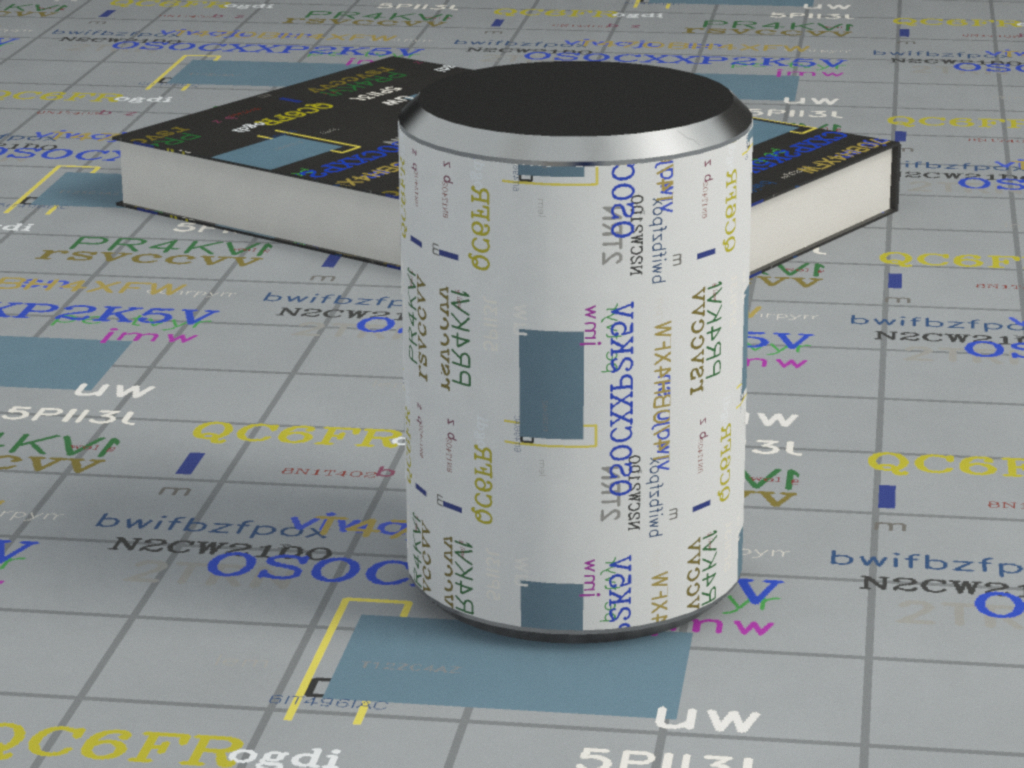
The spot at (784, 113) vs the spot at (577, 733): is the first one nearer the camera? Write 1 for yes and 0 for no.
0
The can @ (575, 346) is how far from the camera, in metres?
0.54 m.
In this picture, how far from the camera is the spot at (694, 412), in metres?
0.56 m.
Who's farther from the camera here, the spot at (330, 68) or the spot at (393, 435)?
The spot at (330, 68).
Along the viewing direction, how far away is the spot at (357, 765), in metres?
0.52 m.
